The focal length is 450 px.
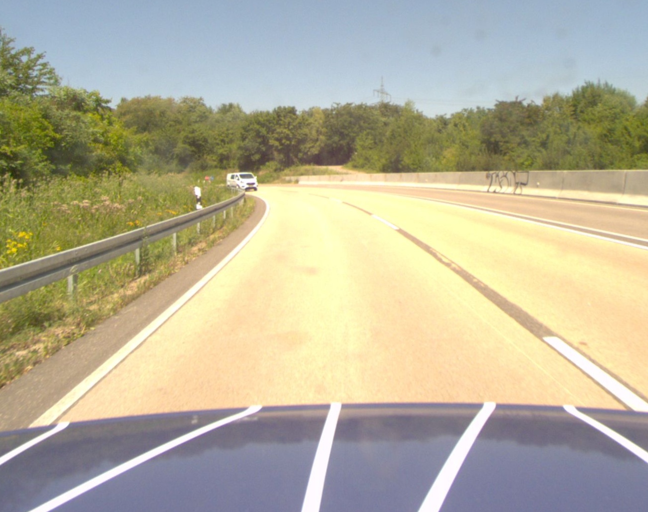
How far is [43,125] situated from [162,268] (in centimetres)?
1316

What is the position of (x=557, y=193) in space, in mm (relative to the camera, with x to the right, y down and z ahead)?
(9737, -2575, 18374)

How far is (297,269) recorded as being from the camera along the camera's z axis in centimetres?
807

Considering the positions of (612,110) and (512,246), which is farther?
(612,110)

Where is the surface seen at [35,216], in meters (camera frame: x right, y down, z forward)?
(-5.60, -0.81, 9.02)

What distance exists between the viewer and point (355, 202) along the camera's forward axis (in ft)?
76.1

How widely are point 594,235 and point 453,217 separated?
4.90 m

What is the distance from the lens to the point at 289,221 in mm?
15871

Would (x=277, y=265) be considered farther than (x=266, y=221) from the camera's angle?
No

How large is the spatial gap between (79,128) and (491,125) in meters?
41.7

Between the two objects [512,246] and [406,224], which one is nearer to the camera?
[512,246]

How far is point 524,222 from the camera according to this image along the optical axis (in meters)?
12.6

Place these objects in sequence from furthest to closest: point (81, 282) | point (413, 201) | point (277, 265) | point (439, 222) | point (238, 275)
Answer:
point (413, 201)
point (439, 222)
point (277, 265)
point (238, 275)
point (81, 282)

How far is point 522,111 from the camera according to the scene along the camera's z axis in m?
47.0

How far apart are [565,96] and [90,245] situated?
62.1m

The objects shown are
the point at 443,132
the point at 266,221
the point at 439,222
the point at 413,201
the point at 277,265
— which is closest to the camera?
the point at 277,265

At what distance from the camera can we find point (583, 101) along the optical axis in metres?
53.0

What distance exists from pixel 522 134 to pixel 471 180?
23.2 m

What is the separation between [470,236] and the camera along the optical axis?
1057 cm

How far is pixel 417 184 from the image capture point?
35.1 metres

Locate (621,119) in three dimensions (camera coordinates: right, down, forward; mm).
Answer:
(29742, -13478, 42617)

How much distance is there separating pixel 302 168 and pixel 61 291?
219 feet

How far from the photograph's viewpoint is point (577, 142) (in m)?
40.1
